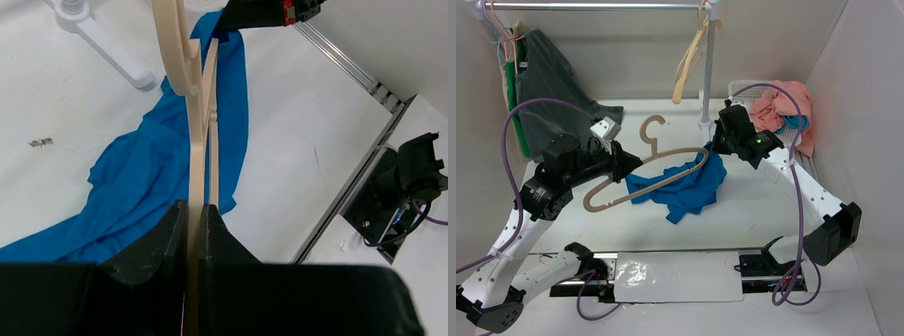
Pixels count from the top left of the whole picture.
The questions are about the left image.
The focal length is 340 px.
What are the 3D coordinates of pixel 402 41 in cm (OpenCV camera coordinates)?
(37.1, -26.4, 71.1)

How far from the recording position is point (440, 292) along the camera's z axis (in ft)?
1.890

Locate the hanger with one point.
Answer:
(210,118)

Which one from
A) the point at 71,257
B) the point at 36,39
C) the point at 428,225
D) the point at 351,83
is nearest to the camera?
the point at 71,257

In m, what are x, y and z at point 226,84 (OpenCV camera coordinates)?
(0.003, -0.106, 0.423)

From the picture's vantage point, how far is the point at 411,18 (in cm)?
67.5

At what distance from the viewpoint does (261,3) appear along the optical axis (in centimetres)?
30.8

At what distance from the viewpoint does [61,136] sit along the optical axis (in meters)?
0.481

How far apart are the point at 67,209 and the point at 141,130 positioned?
152 mm

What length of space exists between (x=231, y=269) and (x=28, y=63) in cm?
59.4

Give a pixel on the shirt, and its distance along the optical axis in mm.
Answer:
(149, 170), 411 mm

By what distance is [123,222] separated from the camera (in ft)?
1.373

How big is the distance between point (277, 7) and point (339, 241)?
1.279 ft

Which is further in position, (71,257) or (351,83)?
(351,83)

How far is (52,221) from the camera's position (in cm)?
43.2

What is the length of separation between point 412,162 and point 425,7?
0.343m

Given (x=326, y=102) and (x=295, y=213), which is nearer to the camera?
(x=295, y=213)

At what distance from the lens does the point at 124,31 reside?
1.943 ft

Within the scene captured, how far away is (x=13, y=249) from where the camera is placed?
393 millimetres
